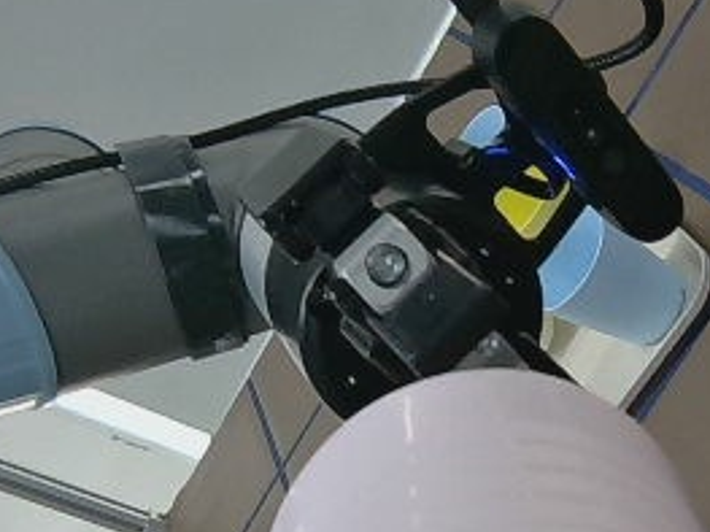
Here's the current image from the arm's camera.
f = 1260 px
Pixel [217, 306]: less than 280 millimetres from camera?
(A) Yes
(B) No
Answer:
B
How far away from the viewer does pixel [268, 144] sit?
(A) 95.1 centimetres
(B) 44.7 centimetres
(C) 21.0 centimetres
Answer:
B
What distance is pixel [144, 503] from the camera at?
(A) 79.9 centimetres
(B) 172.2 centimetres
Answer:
B
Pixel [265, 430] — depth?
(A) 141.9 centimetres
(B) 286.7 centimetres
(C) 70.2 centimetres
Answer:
A
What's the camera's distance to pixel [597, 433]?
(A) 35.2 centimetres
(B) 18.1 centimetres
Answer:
B
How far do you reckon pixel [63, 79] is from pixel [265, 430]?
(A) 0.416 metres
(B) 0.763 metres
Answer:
B
